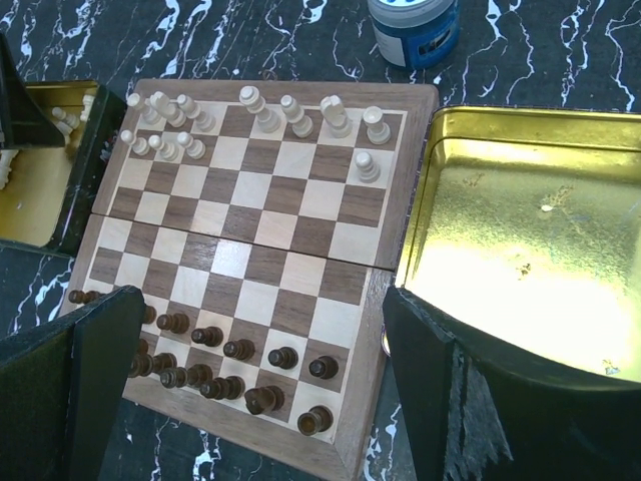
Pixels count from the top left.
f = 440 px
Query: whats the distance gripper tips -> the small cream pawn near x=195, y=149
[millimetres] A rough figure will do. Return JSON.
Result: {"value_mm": 254}
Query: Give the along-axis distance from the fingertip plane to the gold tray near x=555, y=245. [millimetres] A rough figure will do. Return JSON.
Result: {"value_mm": 98}
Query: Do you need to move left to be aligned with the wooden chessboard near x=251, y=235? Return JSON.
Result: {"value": true}
